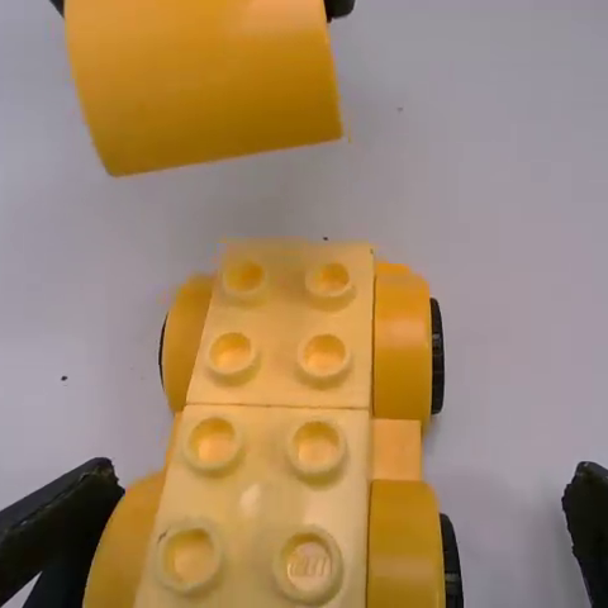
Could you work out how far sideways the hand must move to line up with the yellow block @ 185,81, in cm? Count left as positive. +2.0
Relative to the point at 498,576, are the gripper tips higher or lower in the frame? higher
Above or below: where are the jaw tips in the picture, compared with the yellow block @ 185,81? below
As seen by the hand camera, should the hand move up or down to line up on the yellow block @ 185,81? up
